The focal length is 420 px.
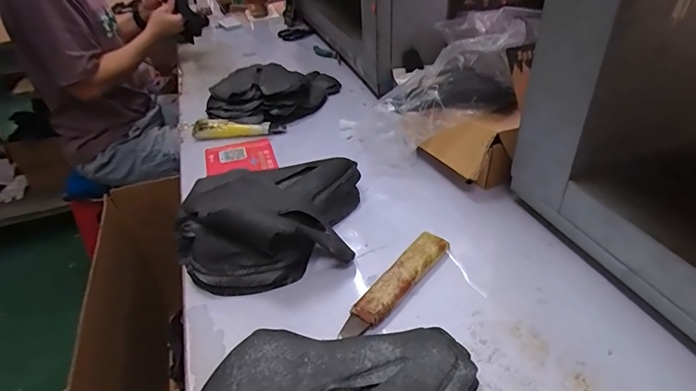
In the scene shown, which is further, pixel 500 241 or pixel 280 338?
pixel 500 241

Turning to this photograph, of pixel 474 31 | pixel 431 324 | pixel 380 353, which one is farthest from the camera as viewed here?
pixel 474 31

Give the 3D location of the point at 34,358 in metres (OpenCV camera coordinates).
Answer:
(-1.079, 0.562, 1.445)

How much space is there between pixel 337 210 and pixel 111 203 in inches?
36.24

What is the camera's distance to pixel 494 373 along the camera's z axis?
1.323 ft

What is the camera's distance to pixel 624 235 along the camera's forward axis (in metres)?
0.441

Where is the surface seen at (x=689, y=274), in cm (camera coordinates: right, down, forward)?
(31.4, 7.3, 38.7)

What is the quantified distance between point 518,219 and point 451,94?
0.215 metres

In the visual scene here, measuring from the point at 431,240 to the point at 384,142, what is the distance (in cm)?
28.6

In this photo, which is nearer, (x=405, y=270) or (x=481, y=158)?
(x=405, y=270)

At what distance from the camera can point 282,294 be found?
1.628ft

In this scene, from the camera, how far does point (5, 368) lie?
145.4cm

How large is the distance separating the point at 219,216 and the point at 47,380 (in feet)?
4.406

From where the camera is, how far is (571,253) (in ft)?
1.755

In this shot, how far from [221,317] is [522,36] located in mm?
558

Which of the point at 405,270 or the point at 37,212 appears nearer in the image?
the point at 405,270

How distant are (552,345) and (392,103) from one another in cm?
40.3

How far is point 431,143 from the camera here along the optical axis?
0.684 meters

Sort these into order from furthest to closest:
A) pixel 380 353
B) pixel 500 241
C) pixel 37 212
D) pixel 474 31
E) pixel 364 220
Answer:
pixel 37 212
pixel 474 31
pixel 364 220
pixel 500 241
pixel 380 353

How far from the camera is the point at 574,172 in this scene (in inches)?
19.33

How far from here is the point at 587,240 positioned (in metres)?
0.494

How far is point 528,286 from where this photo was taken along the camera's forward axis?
0.488 meters

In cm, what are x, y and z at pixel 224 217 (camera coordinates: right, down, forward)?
(-14.6, 2.6, 49.9)
